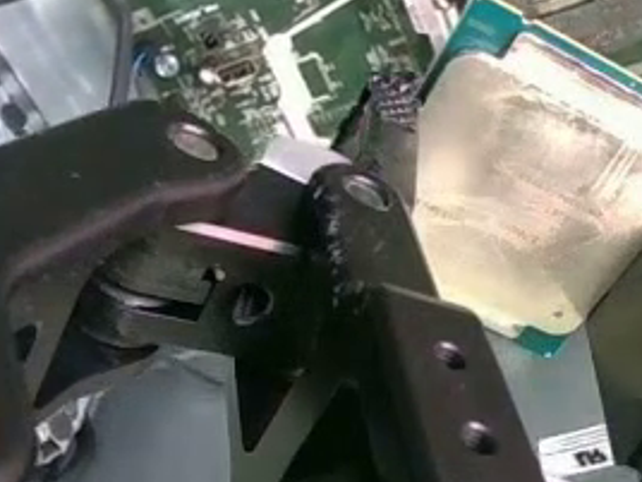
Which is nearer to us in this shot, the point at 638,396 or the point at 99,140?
the point at 99,140
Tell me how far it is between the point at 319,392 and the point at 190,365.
0.30 m
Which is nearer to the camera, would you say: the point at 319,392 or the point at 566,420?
the point at 319,392
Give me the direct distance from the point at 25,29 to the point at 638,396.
0.28 m
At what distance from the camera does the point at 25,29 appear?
0.35 m
